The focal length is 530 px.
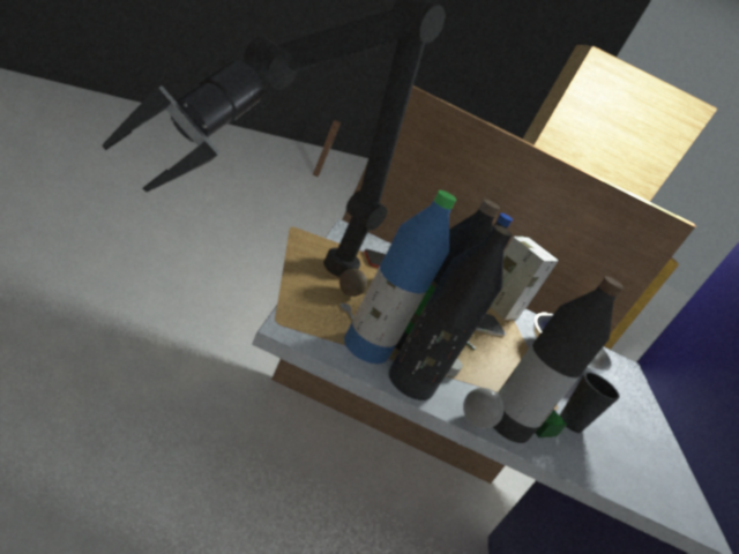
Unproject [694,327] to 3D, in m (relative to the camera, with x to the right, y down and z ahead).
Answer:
(0.765, 0.118, 1.257)

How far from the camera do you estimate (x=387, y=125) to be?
3.099 ft

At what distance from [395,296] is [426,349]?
9.7 cm

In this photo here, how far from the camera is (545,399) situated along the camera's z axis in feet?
2.809

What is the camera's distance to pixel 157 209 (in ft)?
8.641

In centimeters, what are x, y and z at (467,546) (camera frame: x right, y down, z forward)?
(31.1, 86.0, 170.3)

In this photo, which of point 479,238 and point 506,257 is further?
point 506,257

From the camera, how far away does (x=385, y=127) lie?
3.113 feet

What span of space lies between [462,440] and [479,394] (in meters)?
0.083

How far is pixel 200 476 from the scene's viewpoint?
1.519 metres

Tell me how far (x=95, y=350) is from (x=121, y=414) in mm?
283

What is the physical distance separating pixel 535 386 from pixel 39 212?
2.178 metres

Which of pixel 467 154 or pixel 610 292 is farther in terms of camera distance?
pixel 467 154

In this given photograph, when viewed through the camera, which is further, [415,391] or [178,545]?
[178,545]

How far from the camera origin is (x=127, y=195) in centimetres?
262.5

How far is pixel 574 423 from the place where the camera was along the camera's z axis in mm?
995

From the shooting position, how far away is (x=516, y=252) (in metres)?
1.260
